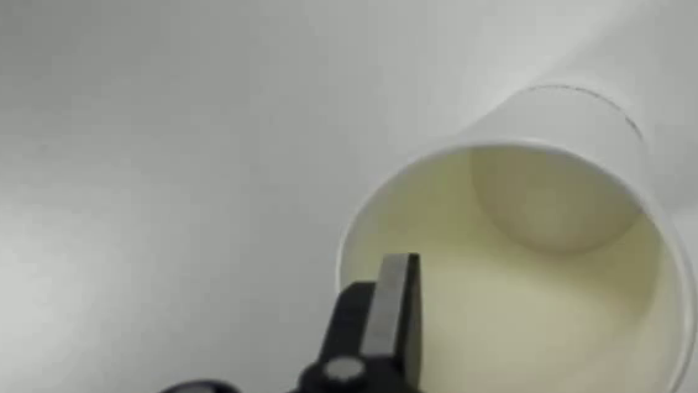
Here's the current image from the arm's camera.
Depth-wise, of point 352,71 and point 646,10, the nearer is point 646,10.
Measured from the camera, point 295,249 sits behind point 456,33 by 4.9 cm.
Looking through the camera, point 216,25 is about 27.4 cm away.
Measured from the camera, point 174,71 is 28.6 cm away.
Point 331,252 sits 29.1 cm from the camera.
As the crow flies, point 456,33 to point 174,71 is 9.6 cm.
